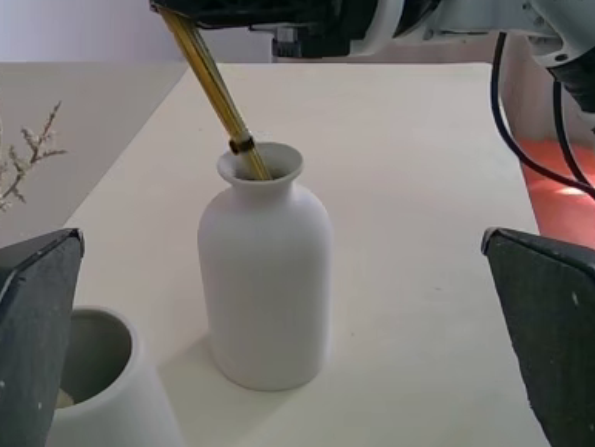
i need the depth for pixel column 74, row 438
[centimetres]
19.9 cm
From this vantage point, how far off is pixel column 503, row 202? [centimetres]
53.3 cm
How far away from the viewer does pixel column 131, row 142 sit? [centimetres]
64.6 cm
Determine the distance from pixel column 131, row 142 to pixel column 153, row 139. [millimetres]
24 mm
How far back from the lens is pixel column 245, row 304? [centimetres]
33.5 cm
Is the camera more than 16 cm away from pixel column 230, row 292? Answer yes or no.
Yes
